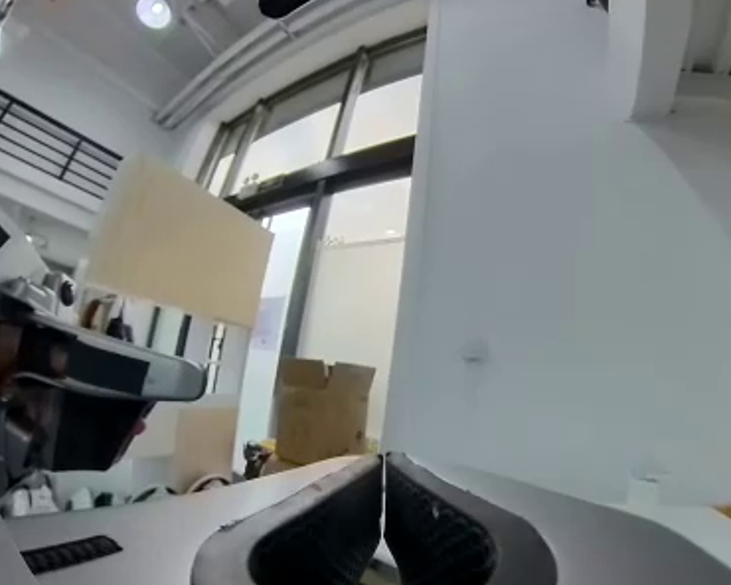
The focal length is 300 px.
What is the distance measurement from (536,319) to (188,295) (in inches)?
64.93

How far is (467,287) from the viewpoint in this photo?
123.8 centimetres

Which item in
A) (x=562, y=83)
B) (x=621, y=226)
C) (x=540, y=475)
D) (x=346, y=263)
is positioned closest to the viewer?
(x=540, y=475)

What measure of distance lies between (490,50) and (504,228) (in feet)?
4.627

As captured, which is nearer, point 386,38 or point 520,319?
point 520,319

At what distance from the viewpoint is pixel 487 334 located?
1133 millimetres

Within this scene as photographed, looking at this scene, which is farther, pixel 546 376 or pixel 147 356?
pixel 546 376

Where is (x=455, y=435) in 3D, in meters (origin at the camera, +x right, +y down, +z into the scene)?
(0.353, 0.564, 1.068)

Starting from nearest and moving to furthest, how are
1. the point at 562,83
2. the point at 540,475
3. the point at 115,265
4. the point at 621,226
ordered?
the point at 540,475 < the point at 621,226 < the point at 115,265 < the point at 562,83

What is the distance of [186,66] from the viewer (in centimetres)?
427.2

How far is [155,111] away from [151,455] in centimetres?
631.4

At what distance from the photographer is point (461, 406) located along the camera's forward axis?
3.602ft

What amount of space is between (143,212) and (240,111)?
4274 millimetres

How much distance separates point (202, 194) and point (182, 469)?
1.495 metres

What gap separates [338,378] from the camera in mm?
1154

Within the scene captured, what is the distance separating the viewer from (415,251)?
1421 mm

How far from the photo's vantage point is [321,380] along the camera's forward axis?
1.103m

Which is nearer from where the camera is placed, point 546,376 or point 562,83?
point 546,376

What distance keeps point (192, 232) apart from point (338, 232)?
1088 mm

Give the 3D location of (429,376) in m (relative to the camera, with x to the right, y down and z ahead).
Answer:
(0.269, 0.352, 1.203)

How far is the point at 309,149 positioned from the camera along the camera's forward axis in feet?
9.642

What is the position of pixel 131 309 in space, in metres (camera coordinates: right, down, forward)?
(-2.984, 0.173, 3.279)

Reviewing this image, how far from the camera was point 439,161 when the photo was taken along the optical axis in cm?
152.4
